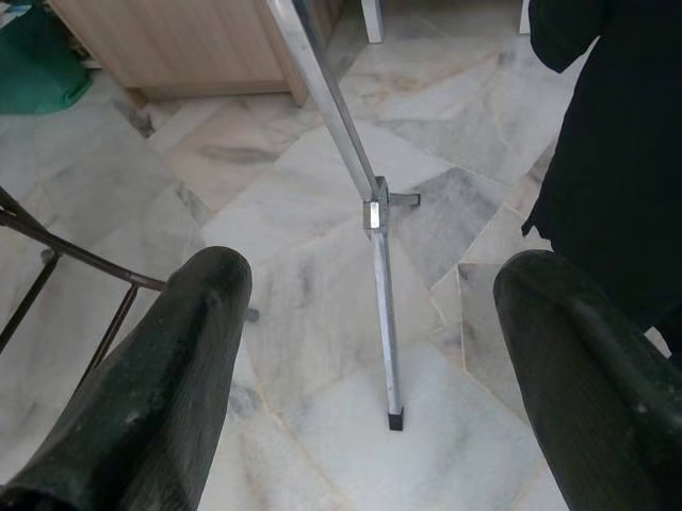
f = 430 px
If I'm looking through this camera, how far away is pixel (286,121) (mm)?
1114 mm
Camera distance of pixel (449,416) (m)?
0.690 m
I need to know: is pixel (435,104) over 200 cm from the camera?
no
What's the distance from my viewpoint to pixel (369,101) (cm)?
108.1 cm
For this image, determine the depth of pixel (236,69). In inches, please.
41.7 in
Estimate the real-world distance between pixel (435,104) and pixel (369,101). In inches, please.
6.7 in
